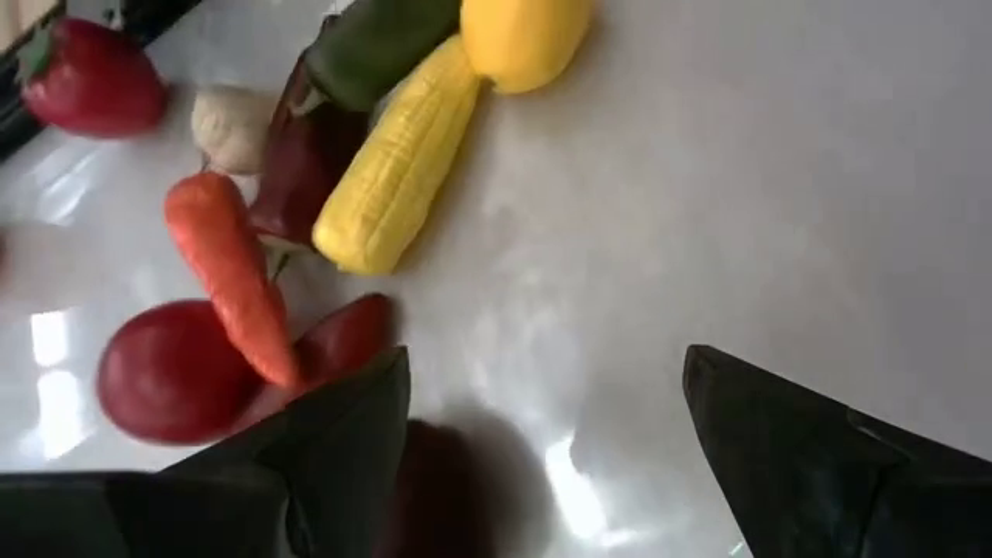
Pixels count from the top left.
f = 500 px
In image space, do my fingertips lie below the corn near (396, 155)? Yep.
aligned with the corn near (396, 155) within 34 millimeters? Nope.
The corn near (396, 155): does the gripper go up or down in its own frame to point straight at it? Up.
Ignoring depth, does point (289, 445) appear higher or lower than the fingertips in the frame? Lower.
